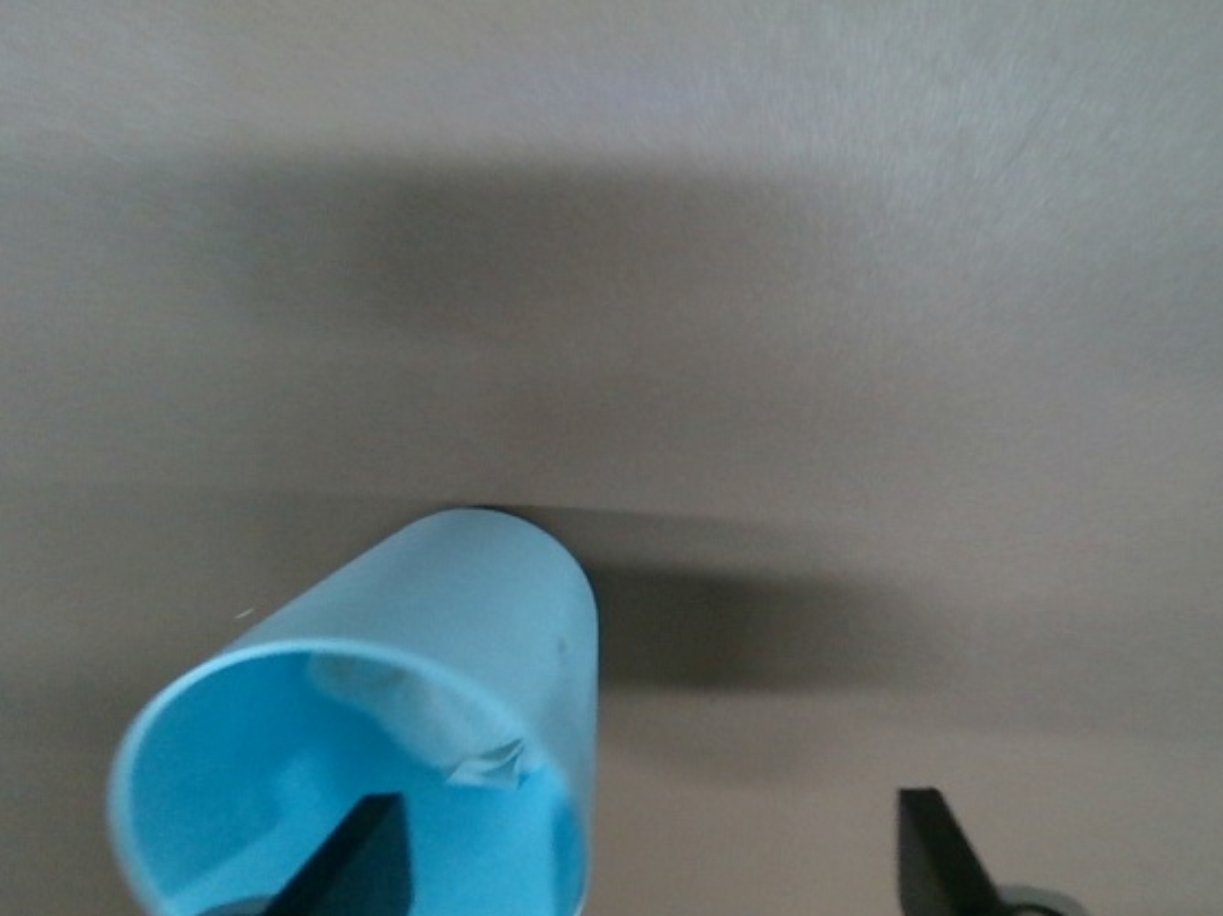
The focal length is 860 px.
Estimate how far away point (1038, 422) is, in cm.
19.5
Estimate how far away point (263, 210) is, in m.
0.183
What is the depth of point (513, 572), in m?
0.178
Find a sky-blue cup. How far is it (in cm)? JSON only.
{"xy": [288, 742], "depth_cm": 17.8}
